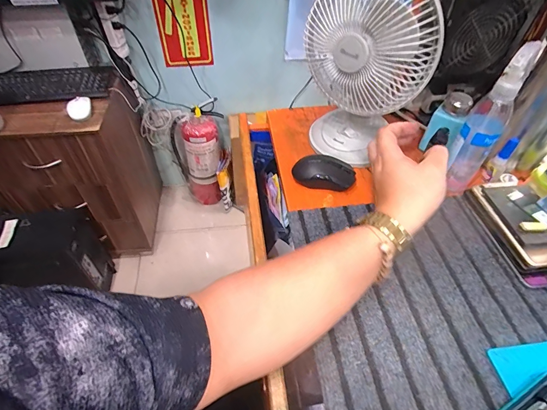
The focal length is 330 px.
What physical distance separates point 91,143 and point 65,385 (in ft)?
2.953

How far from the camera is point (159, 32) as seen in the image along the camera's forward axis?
45.21 inches

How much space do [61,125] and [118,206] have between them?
335mm

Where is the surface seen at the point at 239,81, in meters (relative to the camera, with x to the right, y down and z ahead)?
(-0.138, -0.484, 1.288)

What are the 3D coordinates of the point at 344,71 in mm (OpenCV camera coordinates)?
(101, -195, 487)

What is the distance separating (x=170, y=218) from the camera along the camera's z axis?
150.8 centimetres

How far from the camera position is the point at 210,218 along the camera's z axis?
60.08 inches

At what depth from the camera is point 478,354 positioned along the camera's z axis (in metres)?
0.381

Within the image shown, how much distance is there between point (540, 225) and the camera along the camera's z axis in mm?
453

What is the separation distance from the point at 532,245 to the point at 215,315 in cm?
40.8

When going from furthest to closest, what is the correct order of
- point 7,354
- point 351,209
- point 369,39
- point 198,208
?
point 198,208, point 351,209, point 369,39, point 7,354

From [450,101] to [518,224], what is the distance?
8.83 inches

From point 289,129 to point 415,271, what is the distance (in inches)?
14.06

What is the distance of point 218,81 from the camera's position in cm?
128.0

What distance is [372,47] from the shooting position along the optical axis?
451 mm

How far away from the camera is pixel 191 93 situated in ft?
4.215

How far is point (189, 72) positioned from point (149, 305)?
44.76 inches

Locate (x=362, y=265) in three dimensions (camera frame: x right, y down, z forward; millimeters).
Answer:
(93, 64, 357)

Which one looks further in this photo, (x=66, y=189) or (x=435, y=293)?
(x=66, y=189)

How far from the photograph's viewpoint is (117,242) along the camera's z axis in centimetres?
128.4

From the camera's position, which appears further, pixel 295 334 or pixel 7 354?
pixel 295 334

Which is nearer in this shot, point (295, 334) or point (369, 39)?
point (295, 334)

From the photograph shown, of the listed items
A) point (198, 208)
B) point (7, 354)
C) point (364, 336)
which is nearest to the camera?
point (7, 354)
